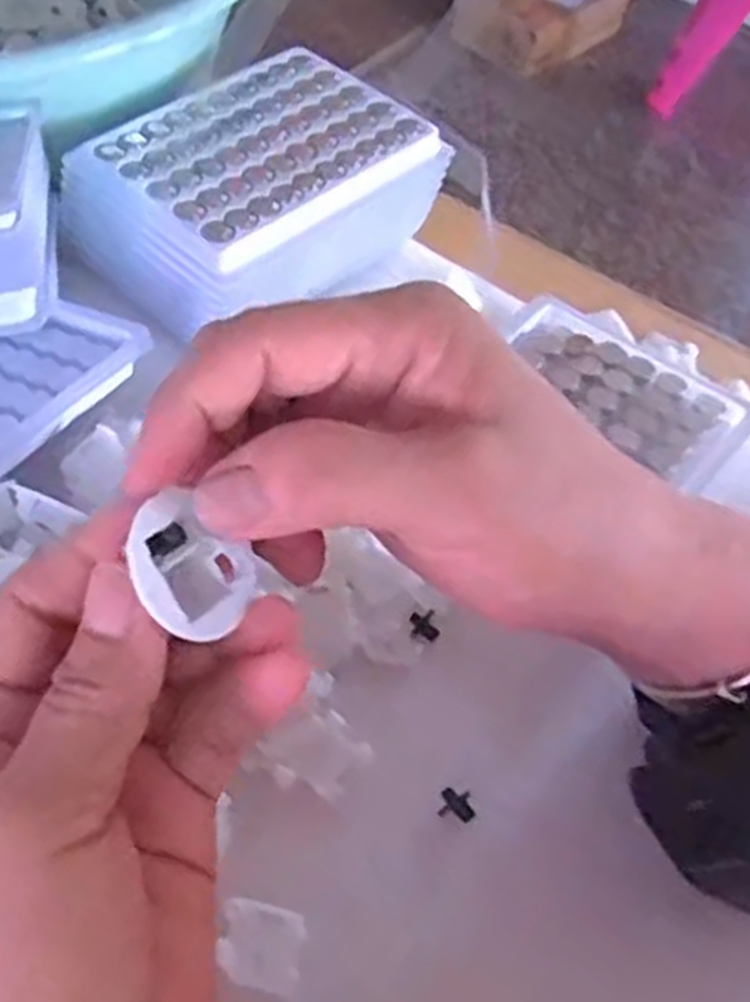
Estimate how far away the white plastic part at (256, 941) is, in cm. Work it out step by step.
Opposite edges: (219, 914), (307, 937)
Physical size ≈ 2.3 cm
Apparent size = √((307 − 219)² + (937 − 914)²) = 91 px
Focal length ≈ 1020 px
Depth = focal length × physical size / apparent size = 1020 × 2.3 / 91 = 25.8 cm
